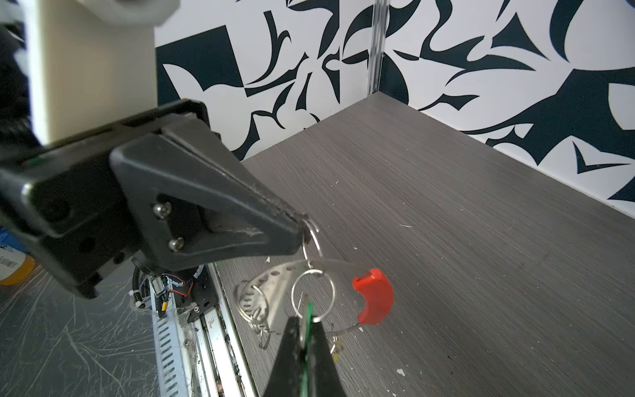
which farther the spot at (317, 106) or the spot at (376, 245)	the spot at (317, 106)
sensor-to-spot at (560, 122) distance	18.3 inches
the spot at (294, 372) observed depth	2.6 inches
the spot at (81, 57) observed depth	3.1 inches
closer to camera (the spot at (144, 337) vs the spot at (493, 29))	the spot at (144, 337)
